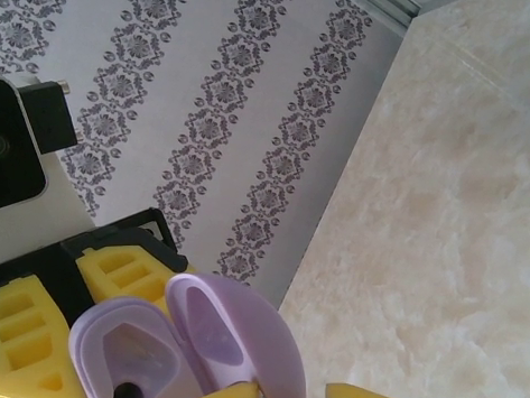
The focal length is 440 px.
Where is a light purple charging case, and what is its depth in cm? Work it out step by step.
Location: (143, 364)
Edges: (71, 334), (305, 385)
Size in pixels = sqrt((305 - 71)^2 + (385 - 334)^2) = 239 px
Real size ≈ 4.9 cm
Distance = focal length * real size / size in pixels = 440 * 4.9 / 239 = 9.0 cm
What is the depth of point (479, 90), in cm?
46.0
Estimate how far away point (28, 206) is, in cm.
15.8
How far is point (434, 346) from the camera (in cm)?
38.3
